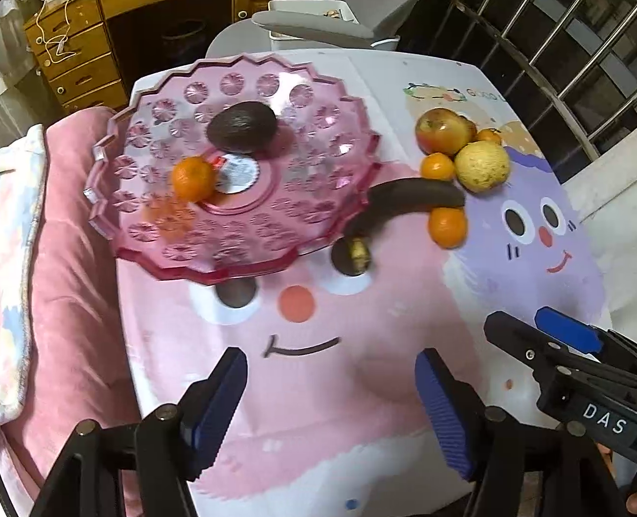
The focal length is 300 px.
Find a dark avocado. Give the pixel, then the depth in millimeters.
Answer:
[241, 126], 271 millimeters

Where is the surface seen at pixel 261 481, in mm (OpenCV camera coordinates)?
(-52, 194, 207)

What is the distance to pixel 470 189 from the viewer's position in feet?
1.07

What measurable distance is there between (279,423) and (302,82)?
1.136 feet

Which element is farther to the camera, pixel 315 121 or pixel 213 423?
pixel 315 121

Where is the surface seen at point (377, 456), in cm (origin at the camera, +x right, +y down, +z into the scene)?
(5.3, 18.0, 22.6)

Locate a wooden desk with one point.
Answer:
(100,43)

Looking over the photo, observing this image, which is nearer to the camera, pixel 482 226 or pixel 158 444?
pixel 158 444

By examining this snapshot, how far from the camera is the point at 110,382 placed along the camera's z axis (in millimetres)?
375

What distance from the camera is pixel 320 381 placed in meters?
0.25

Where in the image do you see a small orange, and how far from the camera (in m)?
[191,179], 0.254 m

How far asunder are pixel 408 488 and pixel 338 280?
219 mm

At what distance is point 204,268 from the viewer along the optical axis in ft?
0.67

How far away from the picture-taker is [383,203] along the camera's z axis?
284mm

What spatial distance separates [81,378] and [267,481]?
1.111 ft

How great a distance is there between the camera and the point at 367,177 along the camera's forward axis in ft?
0.80

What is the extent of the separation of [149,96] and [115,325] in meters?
0.39

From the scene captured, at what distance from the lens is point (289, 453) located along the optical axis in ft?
0.72

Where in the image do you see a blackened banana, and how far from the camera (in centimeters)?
(407,198), 28.8 centimeters

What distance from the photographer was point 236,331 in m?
0.25

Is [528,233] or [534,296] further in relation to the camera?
[528,233]

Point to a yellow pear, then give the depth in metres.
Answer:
(481, 166), 0.296 metres

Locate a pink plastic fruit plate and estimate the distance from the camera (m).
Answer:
(149, 238), 0.225 m
